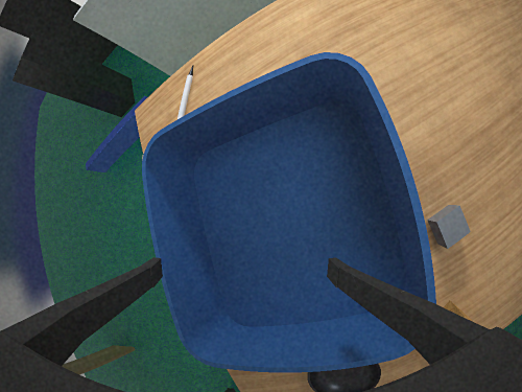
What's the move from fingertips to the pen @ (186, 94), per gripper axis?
84 millimeters left, 172 millimeters up, 180 millimeters forward
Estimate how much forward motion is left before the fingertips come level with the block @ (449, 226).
11 millimeters
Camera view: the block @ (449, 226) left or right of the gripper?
right
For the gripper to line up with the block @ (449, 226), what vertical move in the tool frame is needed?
13 millimeters up
